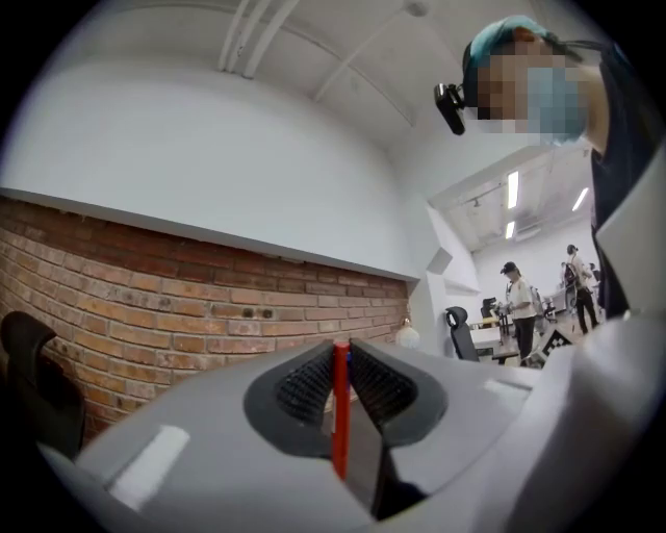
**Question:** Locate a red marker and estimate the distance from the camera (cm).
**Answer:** (341,401), 9.6 centimetres

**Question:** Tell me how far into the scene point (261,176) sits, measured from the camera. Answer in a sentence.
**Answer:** The camera's distance to point (261,176) comes out to 55.5 centimetres.

